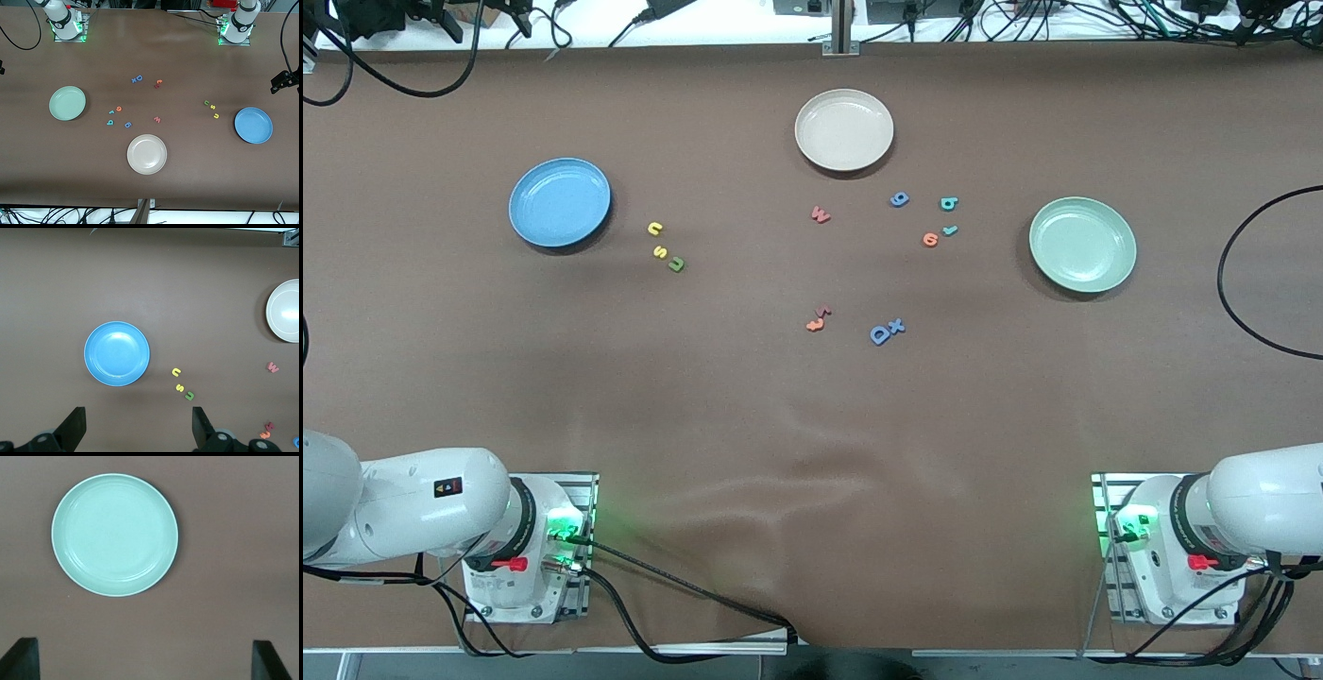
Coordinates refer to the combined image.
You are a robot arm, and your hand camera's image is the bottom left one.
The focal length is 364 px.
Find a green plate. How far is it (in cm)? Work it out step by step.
Pixel: (114, 534)
Edge pixels: (51, 535), (178, 535)
Size in the image = 178 - 51 = 127 px
Physical size ≈ 20.1 cm
Depth = focal length × physical size / size in the image = 364 × 20.1 / 127 = 57.6 cm
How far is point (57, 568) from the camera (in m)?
0.61
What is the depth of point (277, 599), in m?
0.61
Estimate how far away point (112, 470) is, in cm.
57.6
